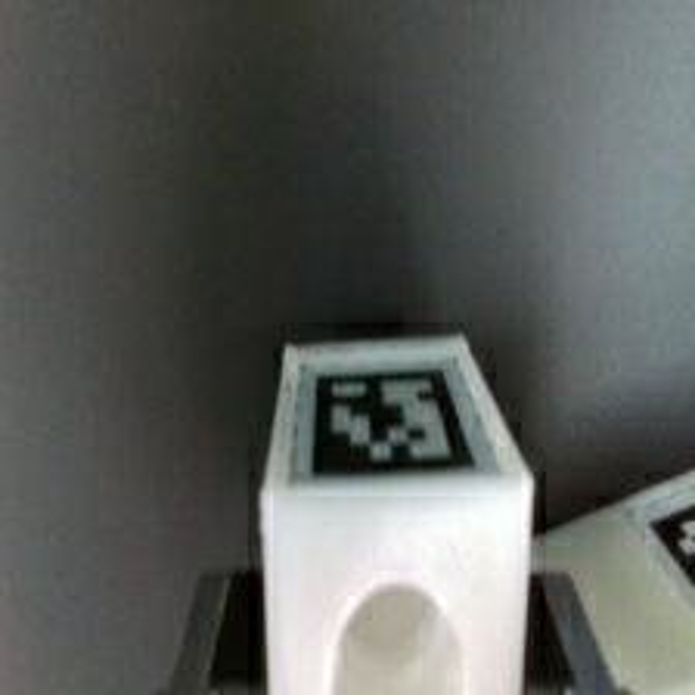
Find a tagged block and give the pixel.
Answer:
[389,513]

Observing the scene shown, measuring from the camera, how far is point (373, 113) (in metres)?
0.088

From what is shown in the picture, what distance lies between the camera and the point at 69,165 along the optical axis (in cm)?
8.5

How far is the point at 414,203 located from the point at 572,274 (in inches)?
1.28

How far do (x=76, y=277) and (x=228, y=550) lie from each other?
0.133ft

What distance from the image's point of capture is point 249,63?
0.085 meters

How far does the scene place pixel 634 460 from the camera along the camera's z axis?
10.4cm

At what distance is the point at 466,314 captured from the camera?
96 millimetres

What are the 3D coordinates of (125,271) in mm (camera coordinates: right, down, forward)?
(-41, -7, 89)

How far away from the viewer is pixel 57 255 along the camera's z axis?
0.287 feet

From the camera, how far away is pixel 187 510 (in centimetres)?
9.7

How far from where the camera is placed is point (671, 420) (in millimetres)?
103

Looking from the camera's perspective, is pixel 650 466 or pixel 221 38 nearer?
pixel 221 38

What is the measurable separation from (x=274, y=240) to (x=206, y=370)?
0.019m

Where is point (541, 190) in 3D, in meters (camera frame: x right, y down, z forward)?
(0.036, -0.016, 0.093)
